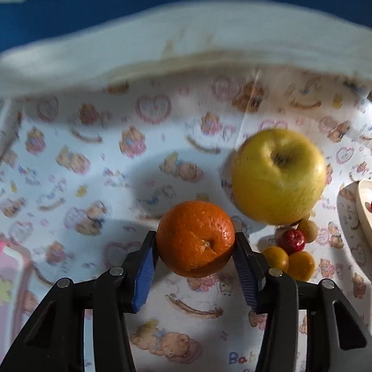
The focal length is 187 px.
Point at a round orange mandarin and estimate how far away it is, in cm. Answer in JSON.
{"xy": [195, 238], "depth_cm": 9.7}
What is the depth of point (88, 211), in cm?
15.6
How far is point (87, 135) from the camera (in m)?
0.177
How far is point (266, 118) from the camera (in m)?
0.179
